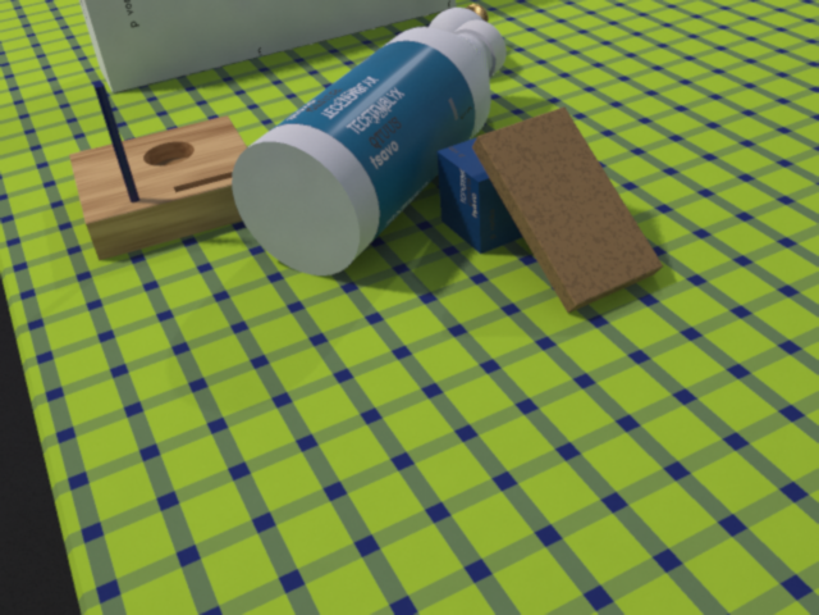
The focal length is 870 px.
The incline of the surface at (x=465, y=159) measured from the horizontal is 0°.
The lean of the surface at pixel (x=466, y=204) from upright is 0°.
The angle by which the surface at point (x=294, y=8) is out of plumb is 0°.
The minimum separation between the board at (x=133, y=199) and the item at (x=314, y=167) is 13 mm.
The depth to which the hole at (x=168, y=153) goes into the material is 9 mm.
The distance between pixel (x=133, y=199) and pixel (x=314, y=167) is 101 mm.
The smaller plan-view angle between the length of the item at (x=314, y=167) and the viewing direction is 32°.
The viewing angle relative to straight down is 52°.
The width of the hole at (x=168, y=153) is 24 mm.
